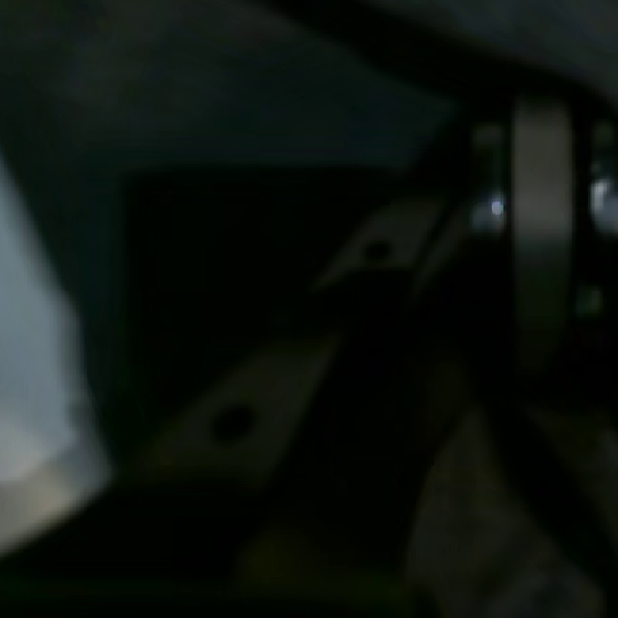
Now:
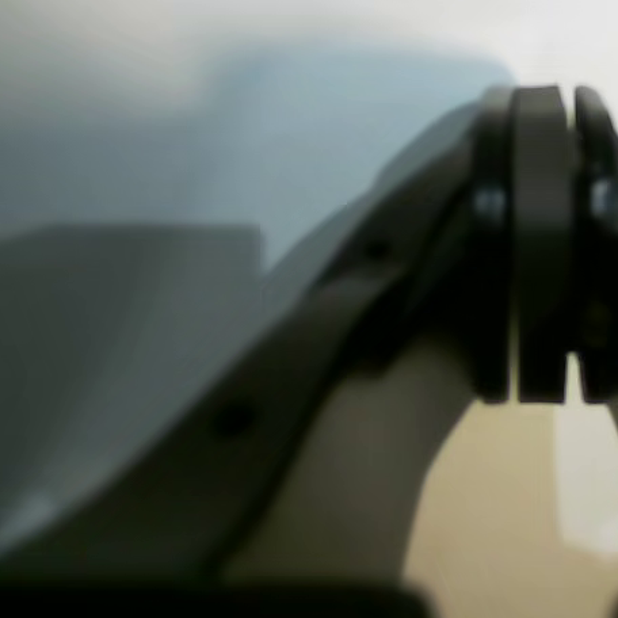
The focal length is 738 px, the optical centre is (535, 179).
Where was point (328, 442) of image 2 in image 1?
on the gripper
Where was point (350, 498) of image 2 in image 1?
on the gripper
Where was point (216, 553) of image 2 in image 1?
on the gripper
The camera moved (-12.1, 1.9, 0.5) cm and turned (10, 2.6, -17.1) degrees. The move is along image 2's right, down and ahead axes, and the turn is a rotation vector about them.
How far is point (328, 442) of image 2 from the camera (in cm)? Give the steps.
In image 1: it moves with the camera, so can't triangulate
Depth by eye ≈ 6.7 cm
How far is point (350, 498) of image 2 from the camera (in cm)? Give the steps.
In image 1: it moves with the camera, so can't triangulate
Depth by eye ≈ 7.3 cm
